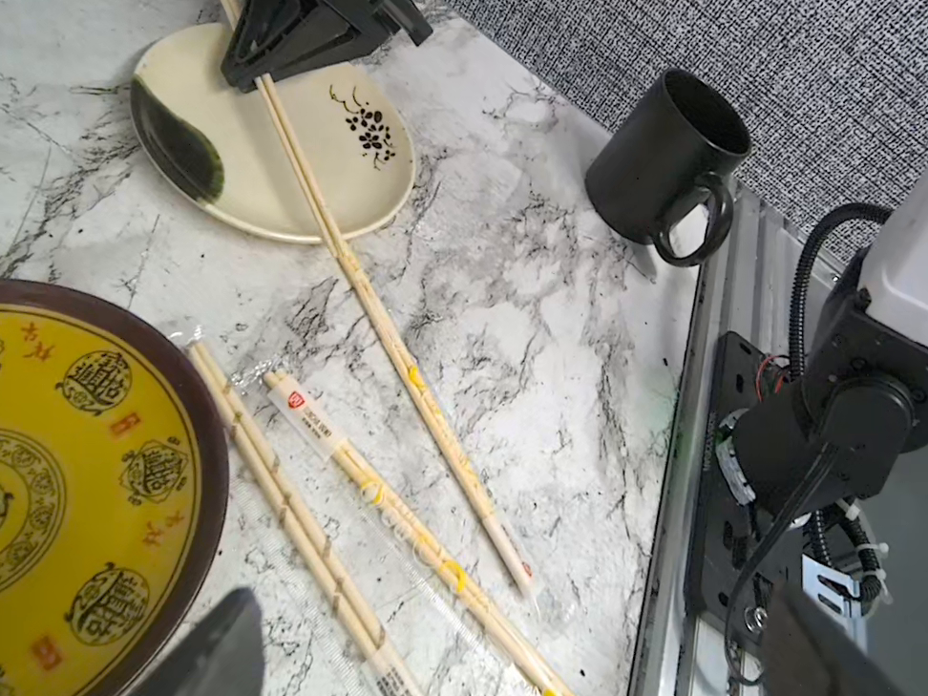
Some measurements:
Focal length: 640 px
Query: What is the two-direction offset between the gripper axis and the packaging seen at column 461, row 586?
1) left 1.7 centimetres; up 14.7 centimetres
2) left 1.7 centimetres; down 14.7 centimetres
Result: 2)
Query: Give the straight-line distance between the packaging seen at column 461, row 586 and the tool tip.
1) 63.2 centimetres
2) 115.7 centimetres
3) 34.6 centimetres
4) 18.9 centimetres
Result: 4)
